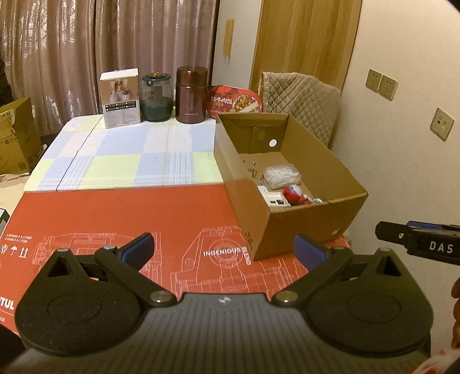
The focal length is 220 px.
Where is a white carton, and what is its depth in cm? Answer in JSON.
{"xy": [121, 98], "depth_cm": 61.1}
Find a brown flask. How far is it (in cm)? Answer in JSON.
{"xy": [191, 95], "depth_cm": 66.8}
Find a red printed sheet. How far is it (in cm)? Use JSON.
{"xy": [129, 216], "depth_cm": 40.5}
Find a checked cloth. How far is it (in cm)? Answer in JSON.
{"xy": [115, 152], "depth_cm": 56.0}
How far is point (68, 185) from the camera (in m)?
0.439
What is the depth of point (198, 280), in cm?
32.2
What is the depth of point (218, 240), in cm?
38.8
